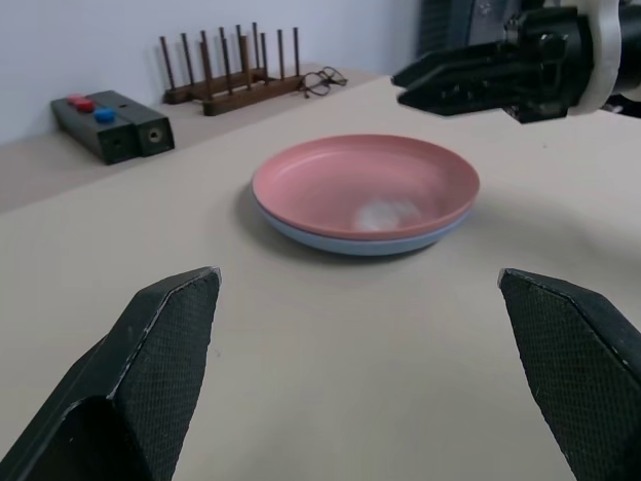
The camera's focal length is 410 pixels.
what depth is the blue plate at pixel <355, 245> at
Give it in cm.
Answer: 26.9
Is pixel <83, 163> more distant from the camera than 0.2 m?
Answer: Yes.
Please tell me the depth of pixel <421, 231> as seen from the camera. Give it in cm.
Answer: 27.4
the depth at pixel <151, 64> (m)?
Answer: 0.608
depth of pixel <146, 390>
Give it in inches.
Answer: 2.5
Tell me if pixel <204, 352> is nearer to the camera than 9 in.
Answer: Yes.
